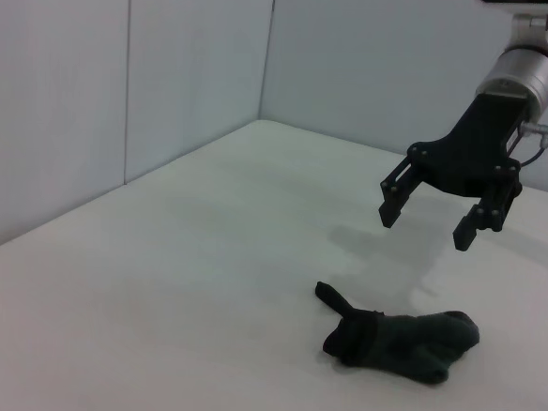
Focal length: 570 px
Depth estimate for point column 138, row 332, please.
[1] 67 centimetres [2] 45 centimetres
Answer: 2
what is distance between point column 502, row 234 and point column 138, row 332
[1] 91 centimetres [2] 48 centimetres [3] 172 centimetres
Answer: 2
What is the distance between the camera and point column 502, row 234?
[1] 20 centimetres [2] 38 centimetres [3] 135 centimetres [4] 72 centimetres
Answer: 4
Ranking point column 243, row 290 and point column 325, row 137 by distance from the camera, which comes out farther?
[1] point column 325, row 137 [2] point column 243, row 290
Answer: 1
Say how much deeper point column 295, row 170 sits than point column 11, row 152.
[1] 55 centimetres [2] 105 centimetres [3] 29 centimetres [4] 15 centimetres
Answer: 3
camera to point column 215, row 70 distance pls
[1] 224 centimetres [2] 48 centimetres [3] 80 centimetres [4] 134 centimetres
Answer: 3
